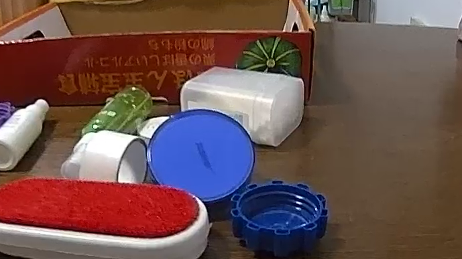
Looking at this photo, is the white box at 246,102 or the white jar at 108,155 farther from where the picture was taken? The white box, by depth.
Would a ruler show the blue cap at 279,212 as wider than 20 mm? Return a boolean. True
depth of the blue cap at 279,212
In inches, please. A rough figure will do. 11 in from the camera.
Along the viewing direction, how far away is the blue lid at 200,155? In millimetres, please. I'd estimate 306 mm.
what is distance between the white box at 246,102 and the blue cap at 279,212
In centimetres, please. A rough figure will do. roughly 12 cm
